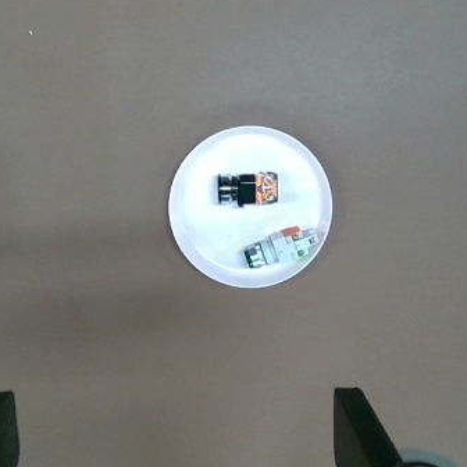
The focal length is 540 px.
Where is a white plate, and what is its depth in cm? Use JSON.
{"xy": [211, 232], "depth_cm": 62.9}
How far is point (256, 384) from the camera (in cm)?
65.3
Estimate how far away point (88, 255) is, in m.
0.643
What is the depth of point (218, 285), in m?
0.641
